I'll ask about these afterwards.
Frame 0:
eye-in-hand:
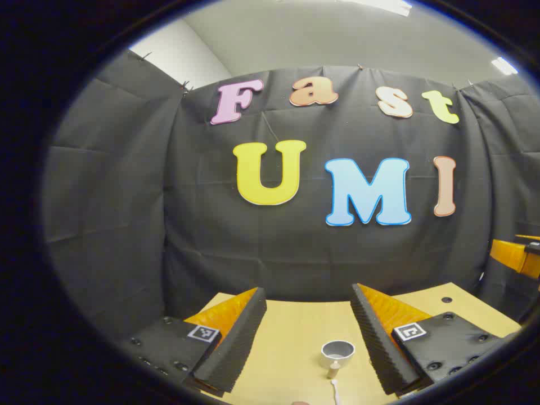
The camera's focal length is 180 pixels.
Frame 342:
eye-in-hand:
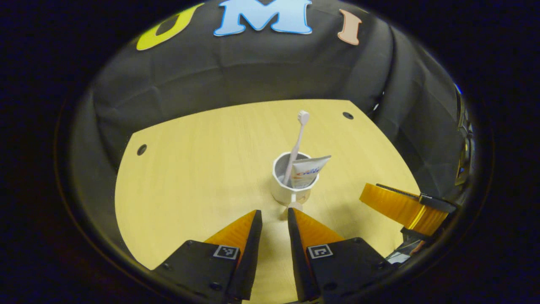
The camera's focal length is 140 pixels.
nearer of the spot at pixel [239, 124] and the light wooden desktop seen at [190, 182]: light wooden desktop seen at [190, 182]
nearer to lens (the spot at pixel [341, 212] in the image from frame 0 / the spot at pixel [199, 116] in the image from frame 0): spot at pixel [341, 212] in the image from frame 0
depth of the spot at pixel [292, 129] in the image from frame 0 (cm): 76.4
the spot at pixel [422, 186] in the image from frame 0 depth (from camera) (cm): 58.6
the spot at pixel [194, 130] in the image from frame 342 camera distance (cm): 41.0
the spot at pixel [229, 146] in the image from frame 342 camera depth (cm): 36.7
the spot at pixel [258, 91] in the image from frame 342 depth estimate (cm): 53.5
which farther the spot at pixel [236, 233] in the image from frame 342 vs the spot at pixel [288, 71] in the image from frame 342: spot at pixel [288, 71] in the image from frame 342
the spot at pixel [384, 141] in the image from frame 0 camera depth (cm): 64.5
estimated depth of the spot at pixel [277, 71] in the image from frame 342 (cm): 44.6
